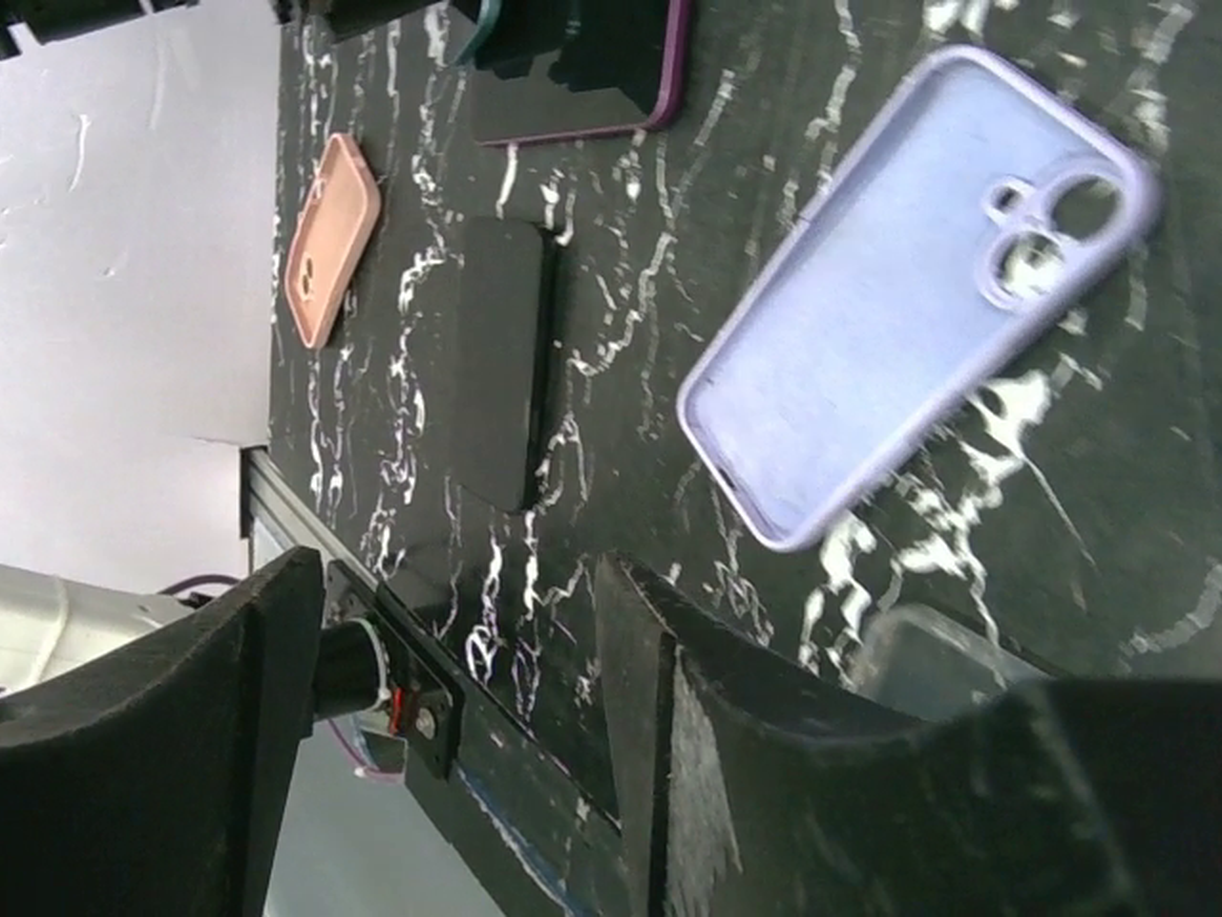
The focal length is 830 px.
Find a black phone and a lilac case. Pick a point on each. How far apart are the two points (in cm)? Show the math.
Black phone: pixel (508, 363), depth: about 42.1 cm
Lilac case: pixel (909, 287), depth: about 24.7 cm
Difference in the image plane: about 11.8 cm
Depth difference = 42.1 - 24.7 = 17.4 cm
Straight-line distance = sqrt(difference in the image plane^2 + depth difference^2) = sqrt(11.8^2 + 17.4^2) = 21.0 cm
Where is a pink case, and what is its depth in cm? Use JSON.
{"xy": [327, 239], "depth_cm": 60.2}
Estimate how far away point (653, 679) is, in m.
0.10
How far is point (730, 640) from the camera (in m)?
0.10
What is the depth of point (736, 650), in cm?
9.5
